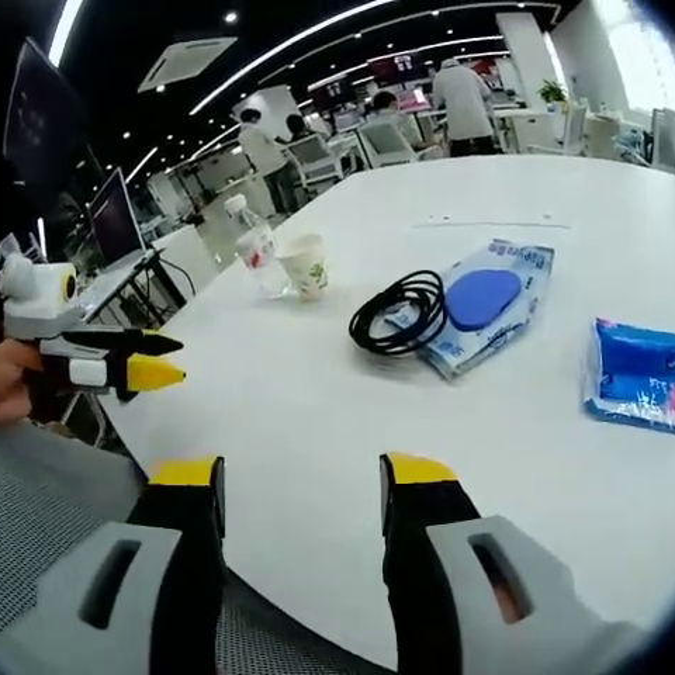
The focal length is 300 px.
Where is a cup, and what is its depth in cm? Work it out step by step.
Position in the image: (303, 259)
Endpoints: (290, 277), (324, 257)
Apparent size = sqrt((324 - 290)^2 + (277 - 257)^2) = 39 px
True size ≈ 5.4 cm
Depth = focal length * true size / apparent size = 300 * 5.4 / 39 = 41.5 cm
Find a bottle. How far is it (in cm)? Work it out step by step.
Position in the image: (256, 246)
Endpoints: (238, 252), (273, 240)
Apparent size = sqrt((273 - 238)^2 + (252 - 240)^2) = 37 px
True size ≈ 5.6 cm
Depth = focal length * true size / apparent size = 300 * 5.6 / 37 = 45.4 cm
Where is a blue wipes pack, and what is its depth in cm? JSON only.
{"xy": [497, 287], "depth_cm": 27.2}
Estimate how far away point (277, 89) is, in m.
4.284
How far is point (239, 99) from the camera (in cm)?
430.0
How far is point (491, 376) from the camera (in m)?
0.215
